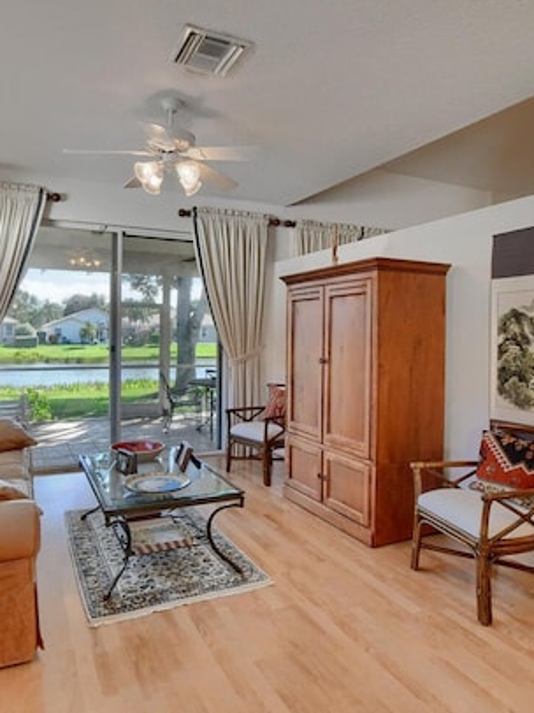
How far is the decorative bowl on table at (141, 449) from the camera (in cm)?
333.8
